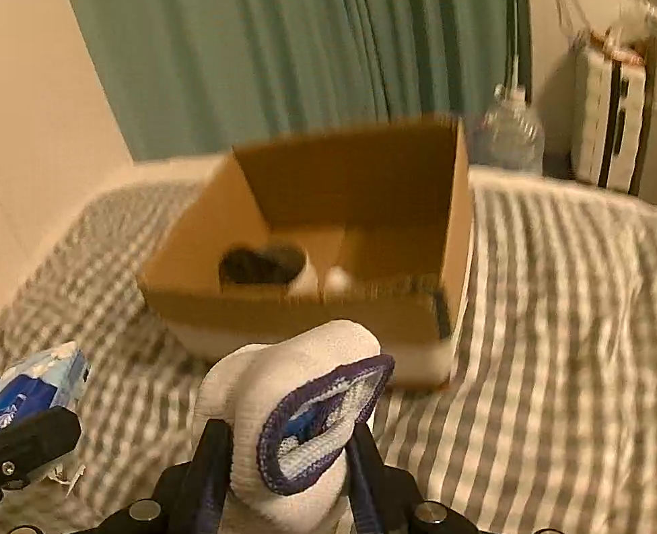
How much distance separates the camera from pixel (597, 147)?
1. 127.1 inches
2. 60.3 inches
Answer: 2. 60.3 inches
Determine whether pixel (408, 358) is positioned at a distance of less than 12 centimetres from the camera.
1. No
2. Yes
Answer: 1. No
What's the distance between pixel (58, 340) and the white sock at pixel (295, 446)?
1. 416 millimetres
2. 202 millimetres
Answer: 1. 416 millimetres
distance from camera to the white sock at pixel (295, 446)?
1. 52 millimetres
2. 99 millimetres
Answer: 2. 99 millimetres
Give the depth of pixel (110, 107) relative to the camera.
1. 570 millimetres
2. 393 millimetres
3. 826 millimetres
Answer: 3. 826 millimetres
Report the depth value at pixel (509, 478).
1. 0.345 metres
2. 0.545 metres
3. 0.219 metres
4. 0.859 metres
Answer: 3. 0.219 metres
